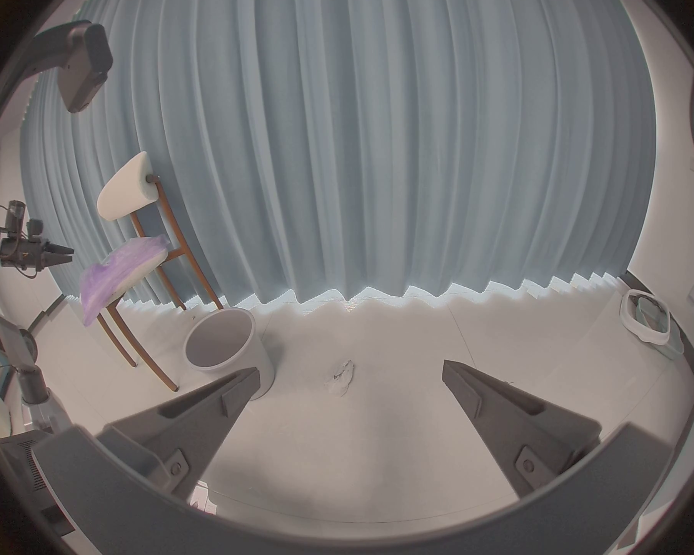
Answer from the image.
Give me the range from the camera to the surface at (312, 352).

About 25.7 in.

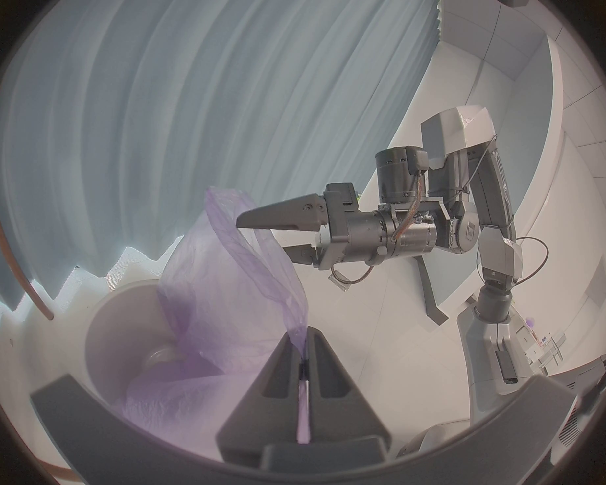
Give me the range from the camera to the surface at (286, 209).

About 5.1 in.

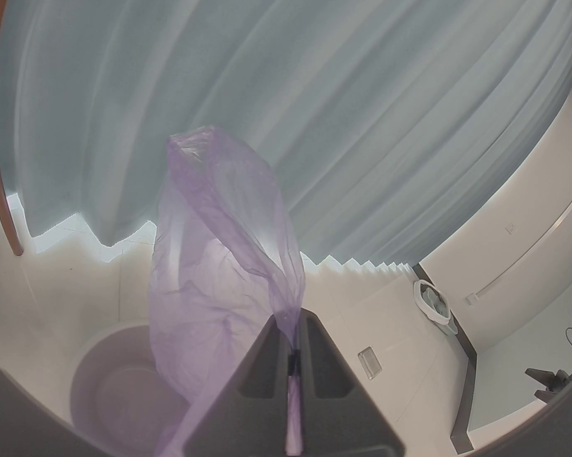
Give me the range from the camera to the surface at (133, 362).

About 13.0 in.

